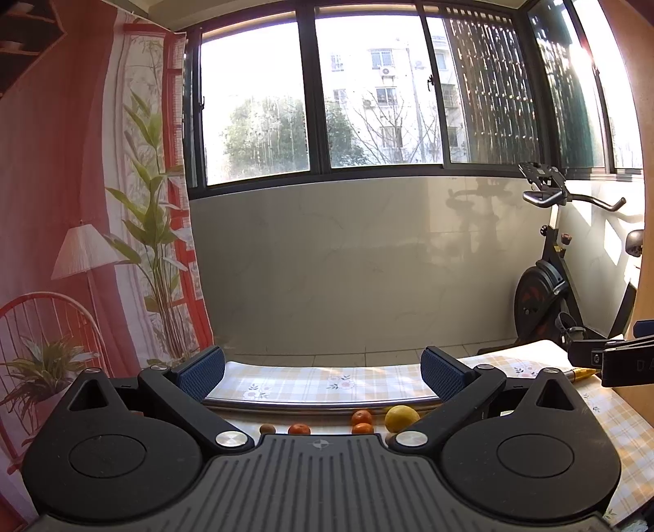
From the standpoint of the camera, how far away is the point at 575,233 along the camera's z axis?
1172 mm

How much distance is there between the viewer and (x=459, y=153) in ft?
5.194

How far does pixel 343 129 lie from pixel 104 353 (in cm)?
160.8

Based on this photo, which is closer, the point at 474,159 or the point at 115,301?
the point at 115,301

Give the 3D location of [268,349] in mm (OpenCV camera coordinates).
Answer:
(-325, 444, 1818)

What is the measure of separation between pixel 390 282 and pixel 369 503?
64.86 inches

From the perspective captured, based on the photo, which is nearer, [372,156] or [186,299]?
[186,299]

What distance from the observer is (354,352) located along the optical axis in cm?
176.7

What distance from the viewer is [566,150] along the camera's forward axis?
1.297m

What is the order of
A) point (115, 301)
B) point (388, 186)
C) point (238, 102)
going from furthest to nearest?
point (238, 102) → point (388, 186) → point (115, 301)

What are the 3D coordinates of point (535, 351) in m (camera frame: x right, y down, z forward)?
(0.570, 0.199, 0.650)

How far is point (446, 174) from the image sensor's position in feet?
4.937

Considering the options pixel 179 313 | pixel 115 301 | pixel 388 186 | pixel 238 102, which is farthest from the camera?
pixel 238 102

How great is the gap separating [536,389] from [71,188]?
0.910m

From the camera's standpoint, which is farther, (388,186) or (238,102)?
(238,102)

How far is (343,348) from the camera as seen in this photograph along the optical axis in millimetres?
1766

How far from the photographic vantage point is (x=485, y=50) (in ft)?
4.581

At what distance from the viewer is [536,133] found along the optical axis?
1491 millimetres

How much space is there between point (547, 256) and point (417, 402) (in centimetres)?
115.2

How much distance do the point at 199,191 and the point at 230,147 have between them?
0.335 meters

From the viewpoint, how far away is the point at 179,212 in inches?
40.07

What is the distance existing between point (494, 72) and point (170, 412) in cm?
228.8

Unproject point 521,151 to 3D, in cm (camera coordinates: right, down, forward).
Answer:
(131.0, -82.2, 156.2)
